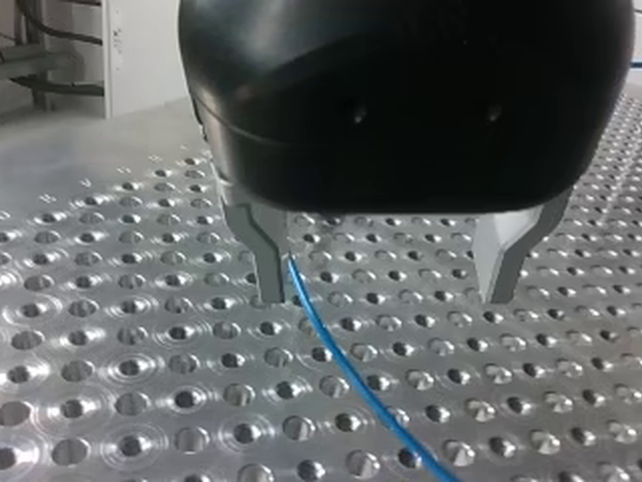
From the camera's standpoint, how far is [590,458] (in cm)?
17.3

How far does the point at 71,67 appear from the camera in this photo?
1.946 m

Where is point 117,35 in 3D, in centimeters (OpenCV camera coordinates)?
(-50.8, -51.4, 156.5)

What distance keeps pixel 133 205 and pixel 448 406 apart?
0.503ft

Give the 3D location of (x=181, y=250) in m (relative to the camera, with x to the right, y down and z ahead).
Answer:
(-0.052, 0.003, 0.231)

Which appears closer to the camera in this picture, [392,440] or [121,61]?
[392,440]

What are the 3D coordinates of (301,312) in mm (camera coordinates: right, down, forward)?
(-7, 25, 211)

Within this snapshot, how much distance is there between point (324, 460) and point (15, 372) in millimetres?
87

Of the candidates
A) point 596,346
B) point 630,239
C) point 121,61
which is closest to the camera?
point 596,346

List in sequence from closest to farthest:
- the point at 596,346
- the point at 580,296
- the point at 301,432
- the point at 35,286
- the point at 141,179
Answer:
the point at 301,432 → the point at 35,286 → the point at 596,346 → the point at 580,296 → the point at 141,179

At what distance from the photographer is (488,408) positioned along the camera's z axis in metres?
0.184

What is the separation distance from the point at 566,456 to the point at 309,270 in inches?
4.31

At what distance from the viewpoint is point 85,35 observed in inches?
73.81

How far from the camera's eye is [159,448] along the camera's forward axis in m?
0.153

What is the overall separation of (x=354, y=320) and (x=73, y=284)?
9.4 centimetres

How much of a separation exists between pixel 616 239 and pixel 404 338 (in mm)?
157

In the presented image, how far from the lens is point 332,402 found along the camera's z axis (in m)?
0.176

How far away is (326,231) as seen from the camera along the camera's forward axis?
0.261 metres

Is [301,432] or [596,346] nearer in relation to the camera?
[301,432]

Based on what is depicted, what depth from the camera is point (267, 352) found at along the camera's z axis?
0.623ft

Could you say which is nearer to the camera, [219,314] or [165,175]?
[219,314]

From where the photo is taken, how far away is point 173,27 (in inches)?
57.62
